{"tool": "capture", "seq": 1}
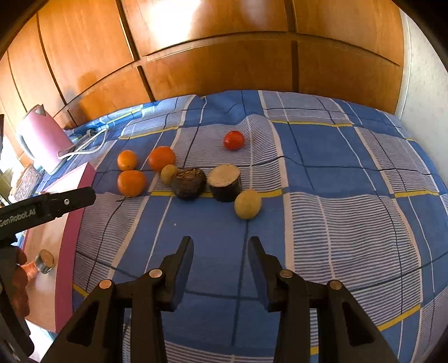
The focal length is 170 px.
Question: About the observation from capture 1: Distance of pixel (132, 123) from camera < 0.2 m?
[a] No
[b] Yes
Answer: [a]

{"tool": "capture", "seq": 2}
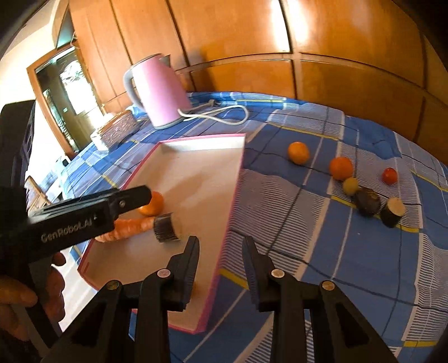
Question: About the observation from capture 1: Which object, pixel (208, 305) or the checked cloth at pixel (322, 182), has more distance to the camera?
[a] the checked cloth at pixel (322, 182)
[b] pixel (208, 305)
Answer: [a]

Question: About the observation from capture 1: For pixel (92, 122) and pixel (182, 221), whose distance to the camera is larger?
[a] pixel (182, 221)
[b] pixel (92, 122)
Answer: [b]

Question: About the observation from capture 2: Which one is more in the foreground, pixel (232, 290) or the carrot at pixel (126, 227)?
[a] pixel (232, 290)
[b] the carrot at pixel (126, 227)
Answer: [a]

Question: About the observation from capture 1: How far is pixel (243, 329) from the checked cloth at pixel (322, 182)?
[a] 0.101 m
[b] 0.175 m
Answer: [b]

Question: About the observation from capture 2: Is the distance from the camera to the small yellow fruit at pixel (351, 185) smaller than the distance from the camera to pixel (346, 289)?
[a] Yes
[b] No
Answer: [b]

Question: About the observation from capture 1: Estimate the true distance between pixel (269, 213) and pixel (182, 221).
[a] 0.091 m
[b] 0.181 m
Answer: [a]

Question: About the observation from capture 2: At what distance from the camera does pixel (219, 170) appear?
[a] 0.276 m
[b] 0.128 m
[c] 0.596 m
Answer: [a]

